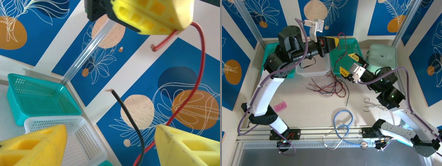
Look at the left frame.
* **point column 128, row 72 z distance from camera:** 73 centimetres
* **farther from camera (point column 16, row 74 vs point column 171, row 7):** point column 16, row 74
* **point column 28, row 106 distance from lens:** 69 centimetres
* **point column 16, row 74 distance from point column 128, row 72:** 56 centimetres
